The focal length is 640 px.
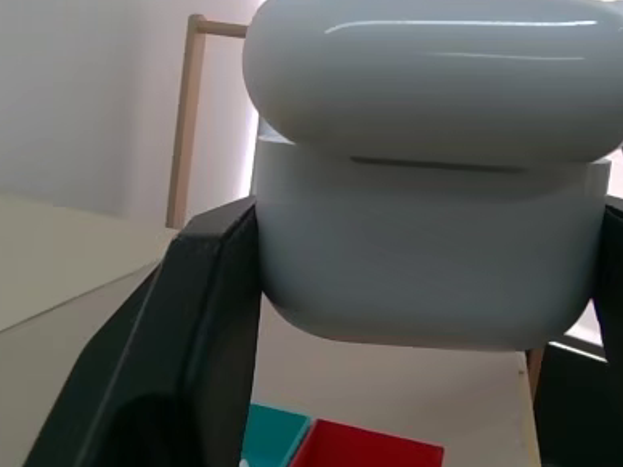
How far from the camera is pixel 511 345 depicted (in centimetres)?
9.2

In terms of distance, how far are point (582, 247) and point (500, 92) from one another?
2.9cm

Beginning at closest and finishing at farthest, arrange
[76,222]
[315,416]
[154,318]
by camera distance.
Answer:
[154,318] < [315,416] < [76,222]

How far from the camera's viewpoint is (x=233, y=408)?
0.266ft

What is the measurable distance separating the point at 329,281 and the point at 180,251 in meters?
0.023

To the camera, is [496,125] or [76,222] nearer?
[496,125]

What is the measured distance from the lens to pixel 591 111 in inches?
2.84

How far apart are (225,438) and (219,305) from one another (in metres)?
0.016

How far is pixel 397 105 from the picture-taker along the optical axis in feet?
0.245

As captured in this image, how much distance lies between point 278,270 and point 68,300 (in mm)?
528

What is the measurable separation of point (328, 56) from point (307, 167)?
0.018 m

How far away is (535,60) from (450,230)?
2.7cm

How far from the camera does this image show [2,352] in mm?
469

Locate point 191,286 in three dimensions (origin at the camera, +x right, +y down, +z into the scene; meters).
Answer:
(-0.014, 0.006, 0.074)

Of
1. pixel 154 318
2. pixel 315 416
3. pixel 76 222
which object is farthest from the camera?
pixel 76 222

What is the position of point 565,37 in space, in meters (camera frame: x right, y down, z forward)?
(0.031, -0.023, 0.071)

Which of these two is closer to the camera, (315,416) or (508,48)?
(508,48)

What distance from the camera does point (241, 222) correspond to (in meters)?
0.092

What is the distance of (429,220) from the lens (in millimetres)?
87

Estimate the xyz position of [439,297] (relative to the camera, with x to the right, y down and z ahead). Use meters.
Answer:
(0.019, 0.009, 0.090)

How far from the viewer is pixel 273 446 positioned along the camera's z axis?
0.362m

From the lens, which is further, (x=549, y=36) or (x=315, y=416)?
(x=315, y=416)

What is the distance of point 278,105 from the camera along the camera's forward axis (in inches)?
3.08
